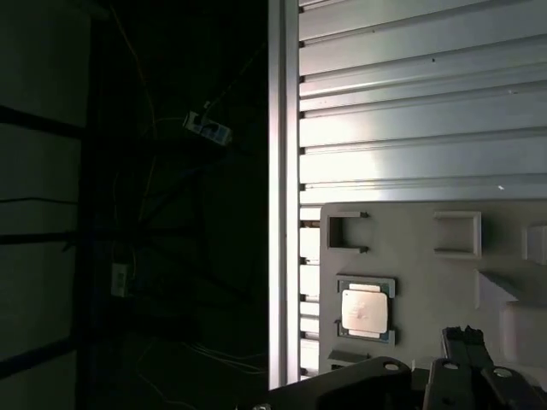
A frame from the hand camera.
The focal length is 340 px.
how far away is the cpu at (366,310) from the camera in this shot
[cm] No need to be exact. The cpu at (366,310) has a depth from the camera of 30cm.
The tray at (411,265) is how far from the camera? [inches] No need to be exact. The camera is separated from the tray at (411,265) by 12in.
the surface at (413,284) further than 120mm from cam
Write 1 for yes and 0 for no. 1
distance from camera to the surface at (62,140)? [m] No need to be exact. From where the picture was taken, the surface at (62,140) is about 1.46m away.
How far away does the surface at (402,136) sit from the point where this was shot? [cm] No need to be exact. The camera is separated from the surface at (402,136) by 31cm.
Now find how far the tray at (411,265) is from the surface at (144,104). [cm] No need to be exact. Straight-line distance, the surface at (144,104) to the tray at (411,265): 146cm.
